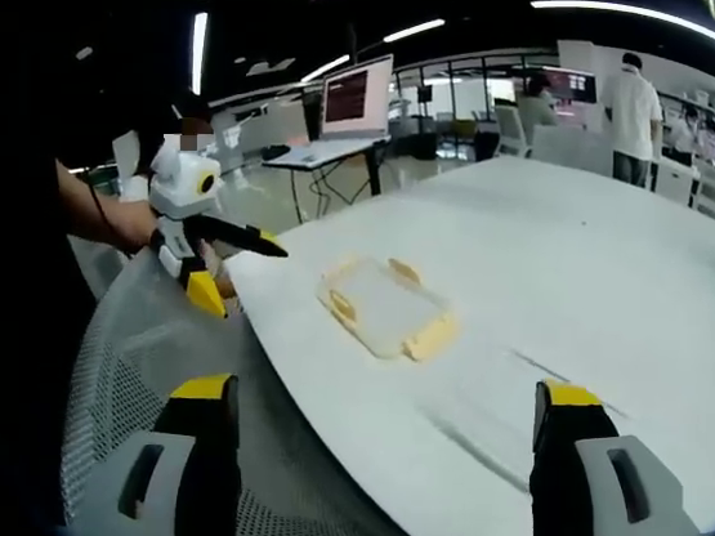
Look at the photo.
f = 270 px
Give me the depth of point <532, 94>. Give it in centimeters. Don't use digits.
one hundred seventy-nine centimetres
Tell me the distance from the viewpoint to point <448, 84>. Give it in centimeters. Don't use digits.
three hundred ninety-one centimetres
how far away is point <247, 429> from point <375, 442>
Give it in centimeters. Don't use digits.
twelve centimetres
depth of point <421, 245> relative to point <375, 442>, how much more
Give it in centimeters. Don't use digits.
twenty-six centimetres
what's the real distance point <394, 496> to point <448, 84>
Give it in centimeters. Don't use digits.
five hundred thirty-six centimetres
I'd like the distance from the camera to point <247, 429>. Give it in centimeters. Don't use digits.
twenty-two centimetres
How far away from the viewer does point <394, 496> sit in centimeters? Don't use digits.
fifteen centimetres
